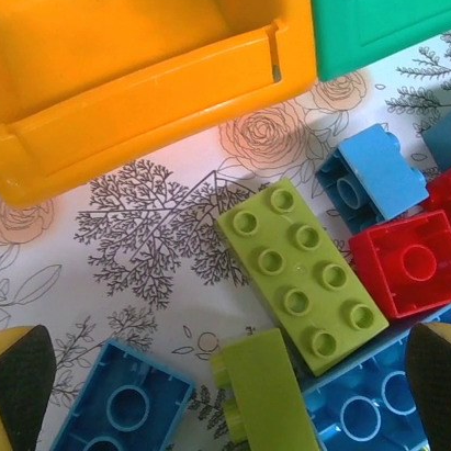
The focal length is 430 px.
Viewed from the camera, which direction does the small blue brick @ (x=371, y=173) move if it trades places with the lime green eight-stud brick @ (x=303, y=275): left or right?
left
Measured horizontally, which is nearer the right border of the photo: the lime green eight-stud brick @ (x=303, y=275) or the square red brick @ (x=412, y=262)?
the square red brick
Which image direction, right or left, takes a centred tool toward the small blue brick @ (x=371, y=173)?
right
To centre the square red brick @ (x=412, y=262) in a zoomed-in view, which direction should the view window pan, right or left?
right
